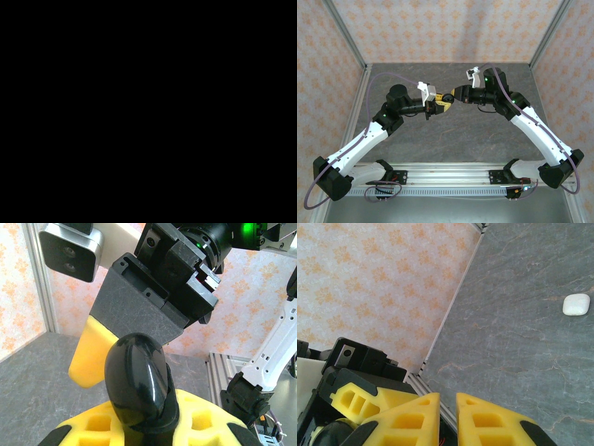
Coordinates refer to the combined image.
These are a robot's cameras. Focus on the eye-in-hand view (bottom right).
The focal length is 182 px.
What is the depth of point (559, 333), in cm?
39.0
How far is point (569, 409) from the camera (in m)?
0.334
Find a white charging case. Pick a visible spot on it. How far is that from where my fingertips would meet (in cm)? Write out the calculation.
Where the fingertips would meet: pixel (447, 401), depth ~ 9.3 cm
White charging case: pixel (576, 304), depth ~ 36.7 cm
Ahead = object depth - fingertip depth = 36.7 - 9.3 = 27.4 cm
Right of the fingertips ~ 26.4 cm
Down from the fingertips ~ -9.3 cm
Total distance = sqrt(ahead**2 + right**2 + down**2) = sqrt(27.4**2 + 26.4**2 + (-9.3)**2) = 39.2 cm
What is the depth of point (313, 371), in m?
0.148
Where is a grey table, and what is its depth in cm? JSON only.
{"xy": [515, 363], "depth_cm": 44.7}
